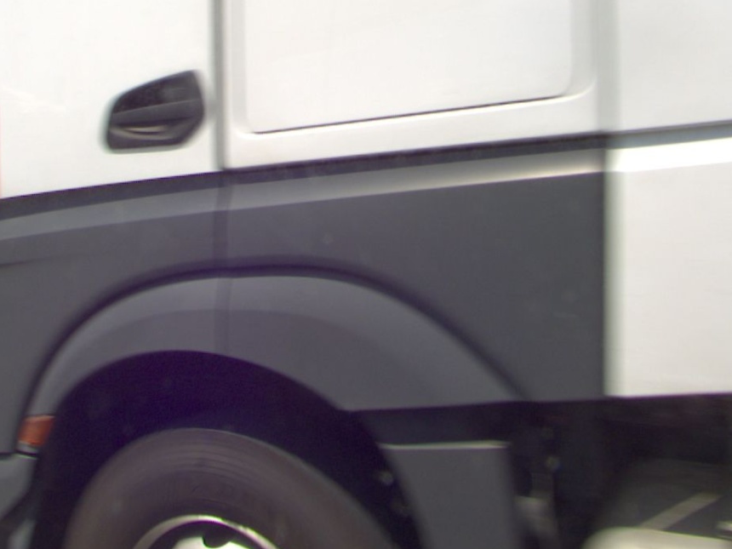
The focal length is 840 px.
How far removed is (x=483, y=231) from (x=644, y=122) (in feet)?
1.07

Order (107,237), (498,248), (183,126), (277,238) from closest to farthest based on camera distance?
(498,248) → (277,238) → (183,126) → (107,237)

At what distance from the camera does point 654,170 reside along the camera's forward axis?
54.5 inches

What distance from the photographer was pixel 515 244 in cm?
151

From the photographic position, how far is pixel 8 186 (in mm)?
2198

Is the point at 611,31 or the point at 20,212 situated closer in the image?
the point at 611,31

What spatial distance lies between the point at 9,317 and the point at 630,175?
1564 mm

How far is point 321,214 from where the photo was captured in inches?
67.6

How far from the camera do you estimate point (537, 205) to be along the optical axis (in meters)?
1.50

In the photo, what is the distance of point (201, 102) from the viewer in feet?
6.02

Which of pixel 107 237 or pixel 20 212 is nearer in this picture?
pixel 107 237

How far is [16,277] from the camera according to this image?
2.09m

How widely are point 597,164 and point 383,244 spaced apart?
40 centimetres

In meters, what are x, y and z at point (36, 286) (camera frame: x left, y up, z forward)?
(0.83, -0.03, 2.03)

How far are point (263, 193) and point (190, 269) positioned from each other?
0.79 feet

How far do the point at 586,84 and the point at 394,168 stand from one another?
383 millimetres

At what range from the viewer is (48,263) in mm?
2031

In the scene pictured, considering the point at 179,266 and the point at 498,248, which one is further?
the point at 179,266

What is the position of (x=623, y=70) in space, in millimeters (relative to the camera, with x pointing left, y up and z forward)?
(-407, 317, 1395)

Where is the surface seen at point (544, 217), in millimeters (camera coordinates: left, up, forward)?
(-316, 102, 1573)

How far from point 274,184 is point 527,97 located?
1.84 feet

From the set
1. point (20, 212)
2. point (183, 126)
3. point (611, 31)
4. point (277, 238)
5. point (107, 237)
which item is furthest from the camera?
point (20, 212)

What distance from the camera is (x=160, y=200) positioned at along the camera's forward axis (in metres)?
1.92
